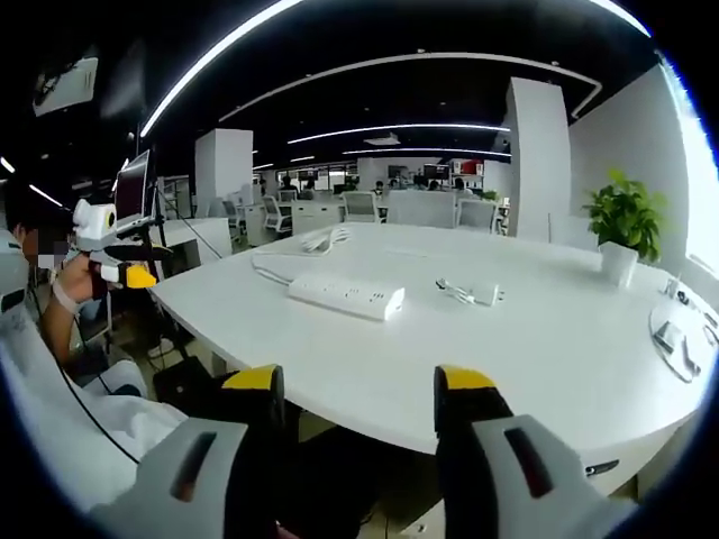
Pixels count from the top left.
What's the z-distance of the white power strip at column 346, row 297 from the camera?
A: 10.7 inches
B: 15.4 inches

B: 15.4 inches

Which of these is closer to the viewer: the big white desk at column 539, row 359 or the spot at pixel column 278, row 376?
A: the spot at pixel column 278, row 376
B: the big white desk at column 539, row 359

A: the spot at pixel column 278, row 376

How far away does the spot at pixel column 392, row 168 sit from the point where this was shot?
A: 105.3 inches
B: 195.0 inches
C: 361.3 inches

B: 195.0 inches

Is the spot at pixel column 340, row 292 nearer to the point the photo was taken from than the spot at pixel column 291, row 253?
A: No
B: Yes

B: Yes

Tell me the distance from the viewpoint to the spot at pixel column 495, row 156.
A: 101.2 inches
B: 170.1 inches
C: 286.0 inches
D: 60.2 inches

B: 170.1 inches

